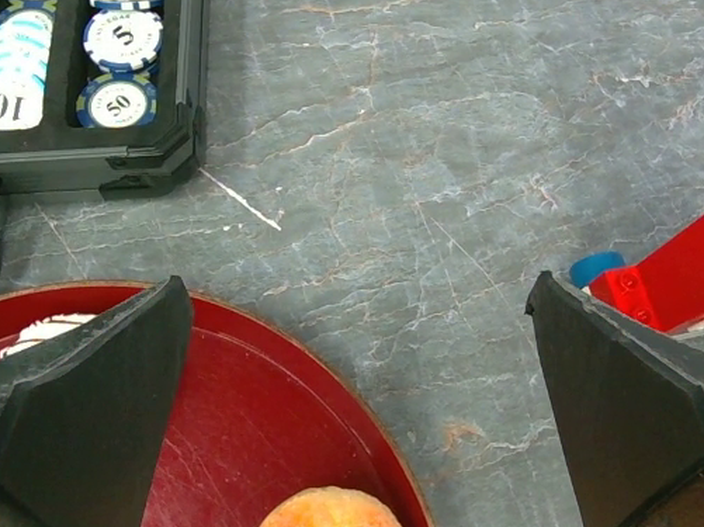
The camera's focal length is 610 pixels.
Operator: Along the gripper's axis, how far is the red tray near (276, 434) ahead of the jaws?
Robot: 16 mm ahead.
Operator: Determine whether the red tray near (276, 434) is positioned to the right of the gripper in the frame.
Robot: No
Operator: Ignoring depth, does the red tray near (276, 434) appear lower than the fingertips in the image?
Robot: Yes.
